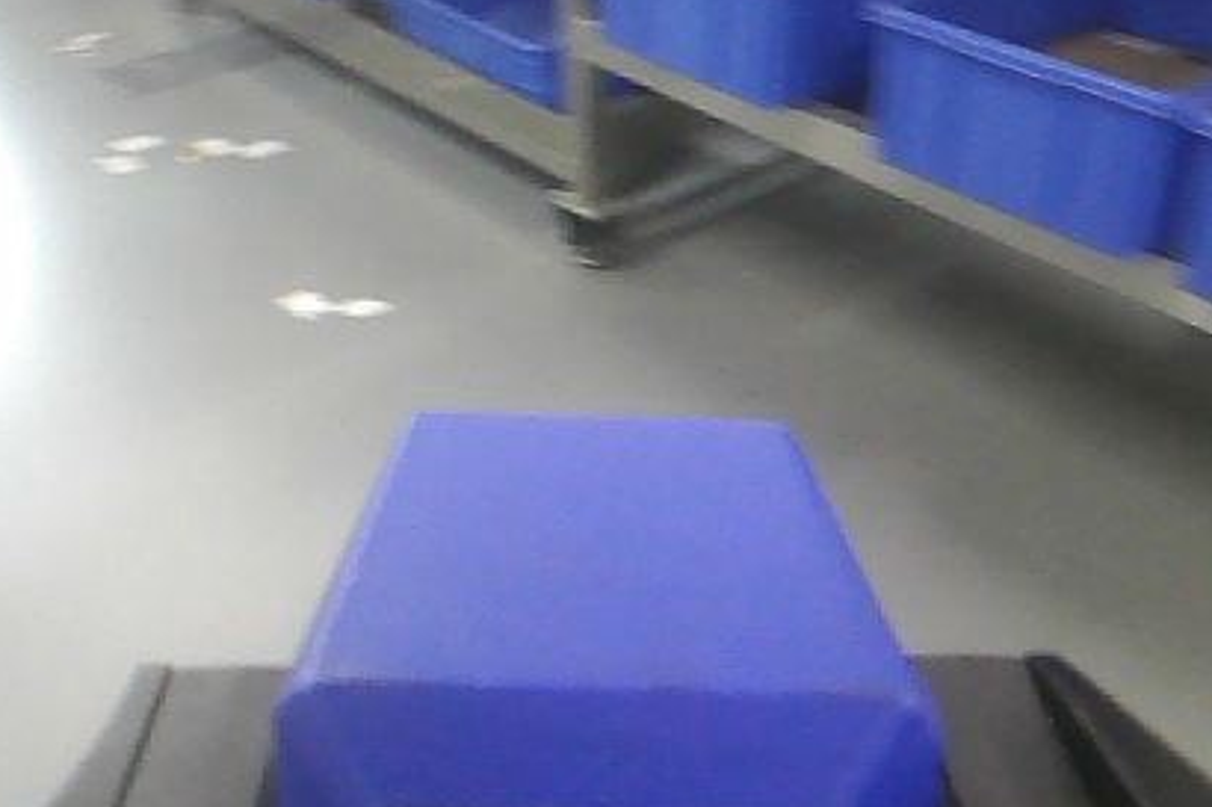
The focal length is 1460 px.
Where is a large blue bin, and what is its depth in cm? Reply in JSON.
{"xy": [610, 734], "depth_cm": 9.3}
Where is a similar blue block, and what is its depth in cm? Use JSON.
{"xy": [1056, 143], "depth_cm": 142.6}
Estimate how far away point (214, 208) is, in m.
2.366
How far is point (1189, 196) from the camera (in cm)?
135.9
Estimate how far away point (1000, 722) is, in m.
0.108
